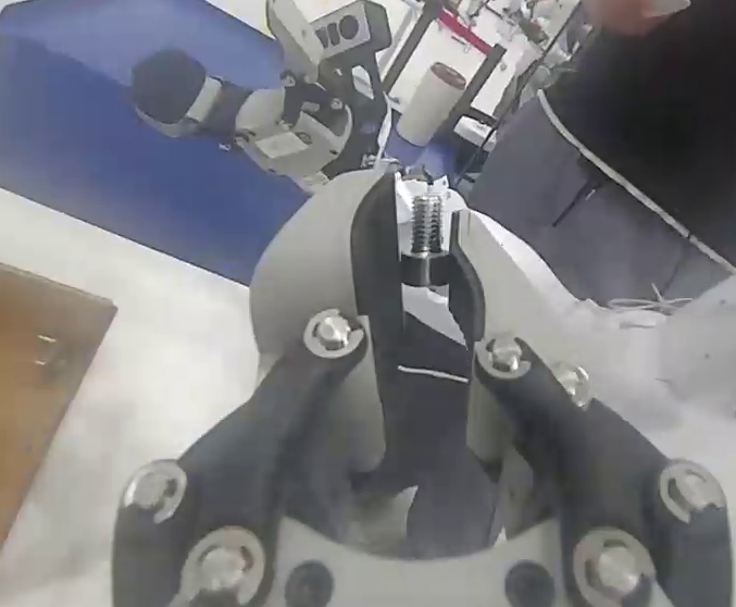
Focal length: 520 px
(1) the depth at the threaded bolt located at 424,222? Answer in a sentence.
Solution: The z-distance from the camera to the threaded bolt located at 424,222 is 137 millimetres.
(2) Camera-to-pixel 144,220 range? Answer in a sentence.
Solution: The distance between the camera and pixel 144,220 comes out to 713 millimetres.
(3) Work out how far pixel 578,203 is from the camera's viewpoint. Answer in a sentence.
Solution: Pixel 578,203 sits 714 millimetres from the camera.
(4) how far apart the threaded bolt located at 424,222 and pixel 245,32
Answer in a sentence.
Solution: The direct distance between the threaded bolt located at 424,222 and pixel 245,32 works out to 975 millimetres.
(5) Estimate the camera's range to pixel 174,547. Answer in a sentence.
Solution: The range from the camera to pixel 174,547 is 73 millimetres.
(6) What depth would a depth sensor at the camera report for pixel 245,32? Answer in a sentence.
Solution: Relative to the camera, pixel 245,32 sits at a depth of 944 millimetres.
